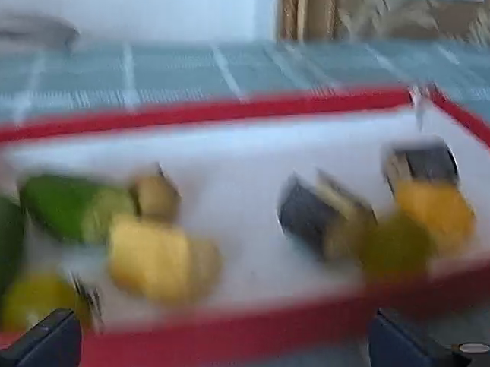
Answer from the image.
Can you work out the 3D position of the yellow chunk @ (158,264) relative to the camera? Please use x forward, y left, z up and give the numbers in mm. [230, 28, -34]
